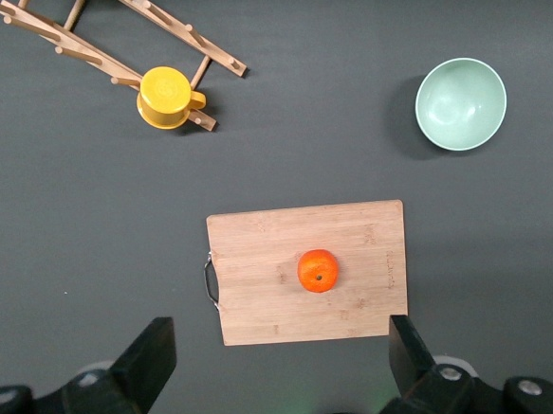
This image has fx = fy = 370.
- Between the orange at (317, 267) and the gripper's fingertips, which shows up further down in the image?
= the gripper's fingertips
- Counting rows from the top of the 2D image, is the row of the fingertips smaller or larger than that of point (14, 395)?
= smaller
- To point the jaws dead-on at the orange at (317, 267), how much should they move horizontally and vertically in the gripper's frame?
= 27 mm right and 77 mm down
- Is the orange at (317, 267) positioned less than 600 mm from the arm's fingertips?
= yes
